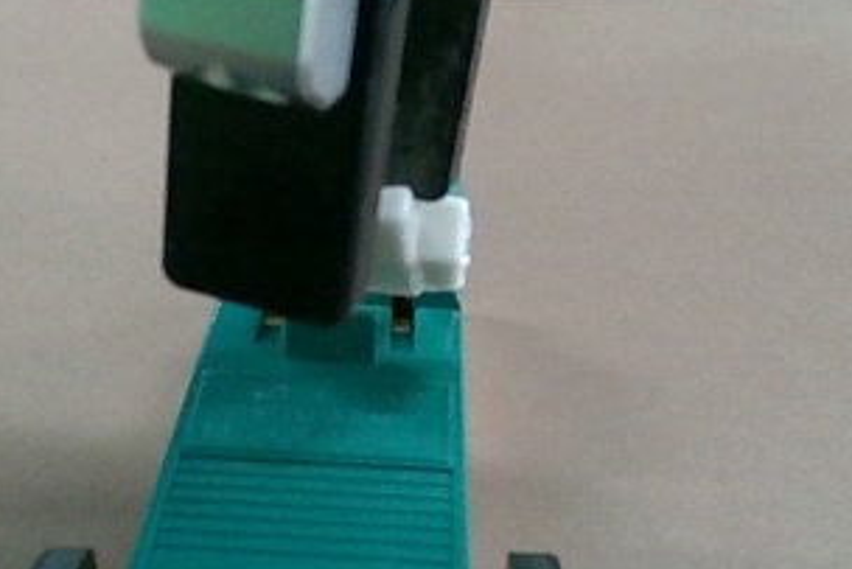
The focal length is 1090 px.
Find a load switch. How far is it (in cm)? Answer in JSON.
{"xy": [304, 517], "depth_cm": 14.4}
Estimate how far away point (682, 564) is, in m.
0.18
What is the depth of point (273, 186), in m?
0.13
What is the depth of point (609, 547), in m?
0.18
